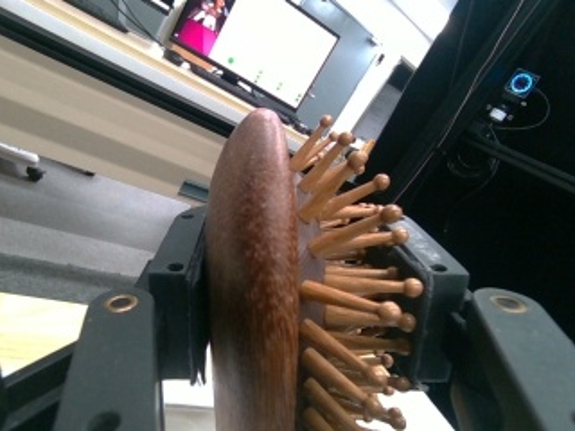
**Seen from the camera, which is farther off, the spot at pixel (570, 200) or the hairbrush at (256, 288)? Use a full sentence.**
Looking at the spot at pixel (570, 200) and the hairbrush at (256, 288), the one further back is the spot at pixel (570, 200).

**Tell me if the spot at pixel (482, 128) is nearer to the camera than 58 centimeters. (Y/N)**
N.

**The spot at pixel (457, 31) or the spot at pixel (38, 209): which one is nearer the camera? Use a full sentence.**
Between the spot at pixel (38, 209) and the spot at pixel (457, 31), the nearer to the camera turns out to be the spot at pixel (457, 31).

